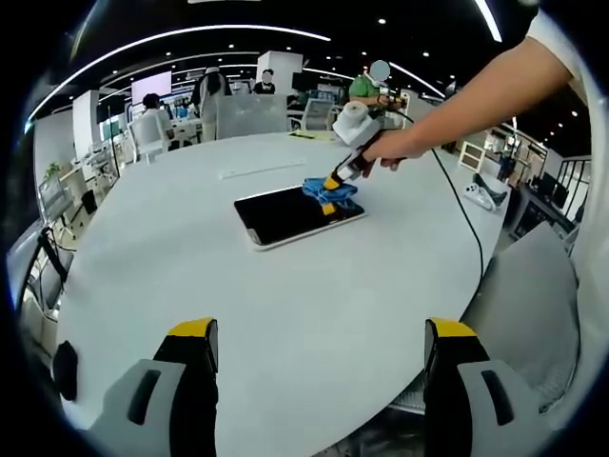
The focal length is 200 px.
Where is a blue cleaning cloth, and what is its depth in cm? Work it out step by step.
Position in the image: (314, 189)
Edges: (303, 187), (350, 197)
Size in pixels = √((350 - 303)² + (197 - 187)²) = 48 px
Real size ≈ 11.2 cm
Depth = focal length × real size / size in pixels = 200 × 11.2 / 48 = 46.7 cm
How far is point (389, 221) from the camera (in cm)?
40.5
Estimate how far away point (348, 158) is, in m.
0.386
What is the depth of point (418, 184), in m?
0.616
